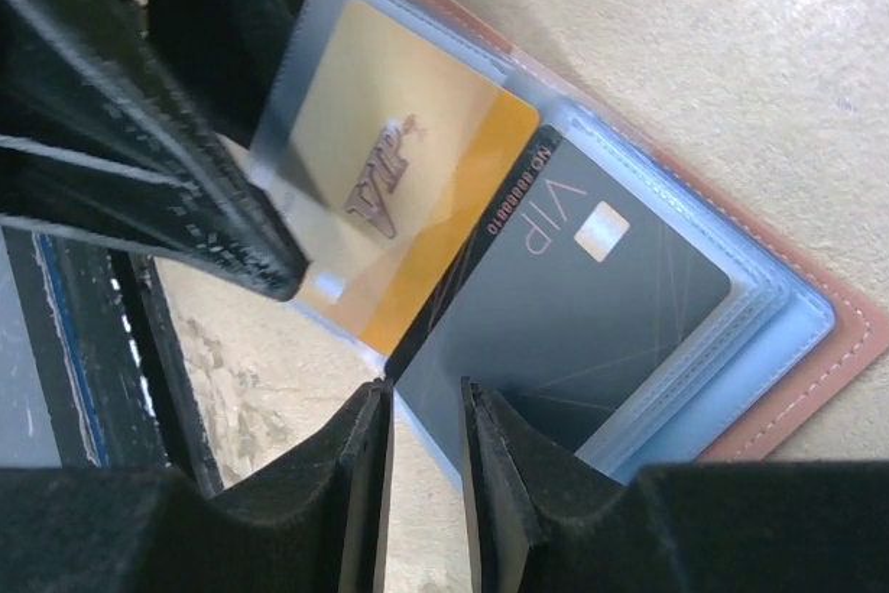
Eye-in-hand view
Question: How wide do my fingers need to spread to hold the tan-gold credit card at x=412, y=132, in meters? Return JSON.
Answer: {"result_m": 0.055}

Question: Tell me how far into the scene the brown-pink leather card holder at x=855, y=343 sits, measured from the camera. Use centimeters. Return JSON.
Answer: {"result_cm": 12.0}

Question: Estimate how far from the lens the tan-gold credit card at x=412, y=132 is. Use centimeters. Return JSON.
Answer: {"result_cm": 15.5}

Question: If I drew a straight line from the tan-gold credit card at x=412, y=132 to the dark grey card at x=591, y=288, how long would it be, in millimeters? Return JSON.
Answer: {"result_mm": 57}

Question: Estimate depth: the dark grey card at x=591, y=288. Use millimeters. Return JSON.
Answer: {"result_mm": 137}

